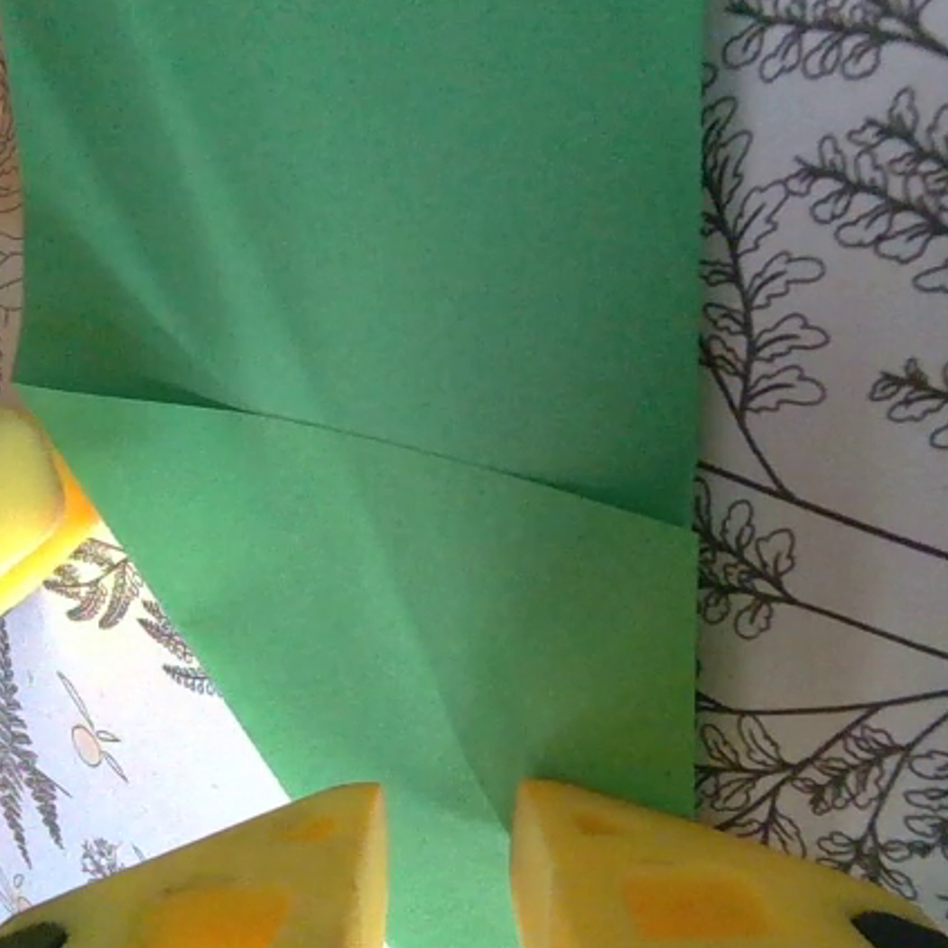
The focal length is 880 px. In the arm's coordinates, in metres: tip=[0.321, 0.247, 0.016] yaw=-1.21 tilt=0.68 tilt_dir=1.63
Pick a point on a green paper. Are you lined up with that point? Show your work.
Green paper: at (447, 630)
Spot straight below the gripper: (475, 808)
Error right in the image ~ -0.003 m
Error up in the image ~ 0.020 m
Image right, in the arm's axes = (cos(yaw), sin(yaw)) = (cos(-1.21), sin(-1.21)) = (0.353, -0.936)
Image up, in the arm's axes = (-sin(yaw), cos(yaw)) = (0.936, 0.353)
Move = error right * image right + error up * image up = -0.003 * (0.353, -0.936) + 0.020 * (0.936, 0.353) = (0.018, 0.010) m
Target = tip + move = (0.321, 0.247) + (0.018, 0.010) = (0.339, 0.257) m
Length of the move = sqrt(0.018**2 + 0.010**2) = 0.021 m
Lined up (within 0.02 m)? 0.021 >= 0.02, so no
